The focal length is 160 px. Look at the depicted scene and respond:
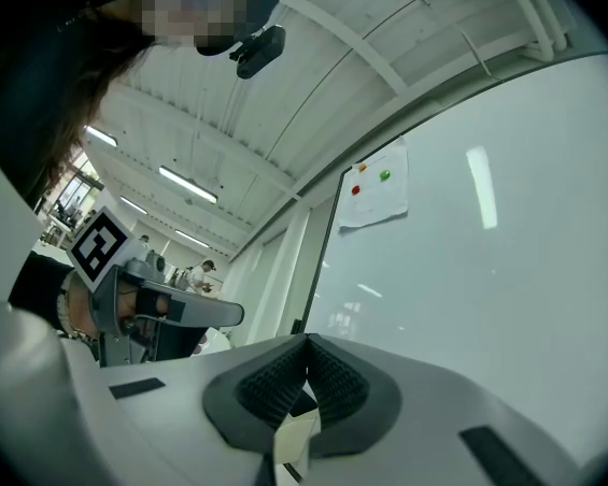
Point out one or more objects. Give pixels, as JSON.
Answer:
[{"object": "whiteboard", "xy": [481, 274]}]

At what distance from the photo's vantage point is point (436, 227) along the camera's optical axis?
0.21 m

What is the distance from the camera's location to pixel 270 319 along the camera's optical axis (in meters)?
1.57

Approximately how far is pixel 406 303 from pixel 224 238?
5093 mm

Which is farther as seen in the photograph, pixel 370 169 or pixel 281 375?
pixel 370 169

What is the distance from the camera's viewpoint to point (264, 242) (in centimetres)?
349.0

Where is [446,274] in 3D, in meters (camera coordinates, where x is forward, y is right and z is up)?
(0.171, 0.189, -0.040)

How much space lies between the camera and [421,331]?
16.2 centimetres

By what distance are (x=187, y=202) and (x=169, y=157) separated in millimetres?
913

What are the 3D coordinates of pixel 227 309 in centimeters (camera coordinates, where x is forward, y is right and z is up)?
(15.2, -8.0, -6.8)

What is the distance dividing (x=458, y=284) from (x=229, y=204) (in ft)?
11.48

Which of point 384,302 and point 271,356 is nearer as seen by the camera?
point 271,356

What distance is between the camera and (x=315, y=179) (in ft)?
6.45

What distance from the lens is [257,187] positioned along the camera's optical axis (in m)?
2.48

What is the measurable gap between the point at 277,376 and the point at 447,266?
237 millimetres

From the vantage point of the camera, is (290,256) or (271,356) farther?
(290,256)

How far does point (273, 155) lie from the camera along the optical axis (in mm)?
1943

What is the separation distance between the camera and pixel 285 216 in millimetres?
2538
